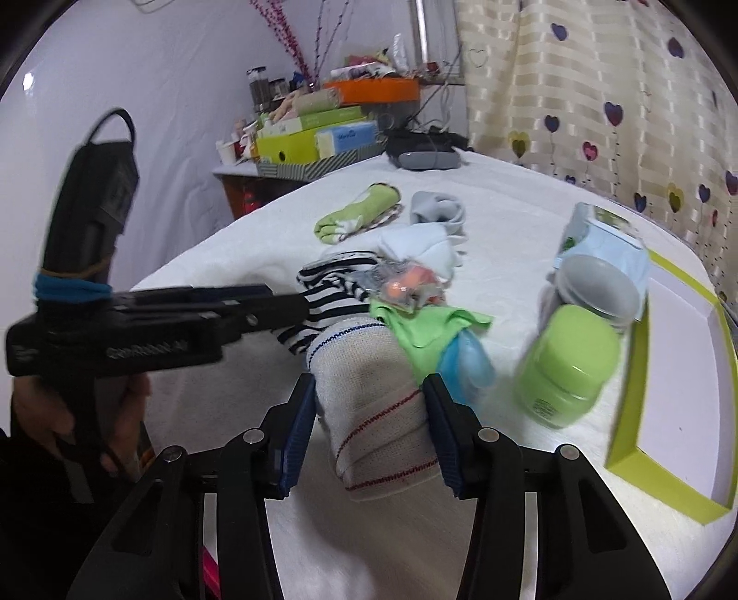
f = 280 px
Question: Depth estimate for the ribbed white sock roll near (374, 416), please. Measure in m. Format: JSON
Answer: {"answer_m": 0.098}

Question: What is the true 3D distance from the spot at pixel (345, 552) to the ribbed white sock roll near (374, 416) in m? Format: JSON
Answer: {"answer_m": 0.086}

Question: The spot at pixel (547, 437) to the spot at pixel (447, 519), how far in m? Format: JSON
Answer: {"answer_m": 0.078}

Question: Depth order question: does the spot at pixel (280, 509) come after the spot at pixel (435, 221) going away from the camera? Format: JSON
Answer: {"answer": false}

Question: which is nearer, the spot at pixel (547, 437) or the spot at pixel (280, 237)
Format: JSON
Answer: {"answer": "spot at pixel (547, 437)"}

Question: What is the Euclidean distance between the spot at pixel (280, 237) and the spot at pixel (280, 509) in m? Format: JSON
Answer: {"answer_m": 0.300}

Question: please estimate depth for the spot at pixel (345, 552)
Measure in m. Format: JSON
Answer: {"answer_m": 0.105}

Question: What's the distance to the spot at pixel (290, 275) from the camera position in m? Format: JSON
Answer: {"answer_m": 0.276}

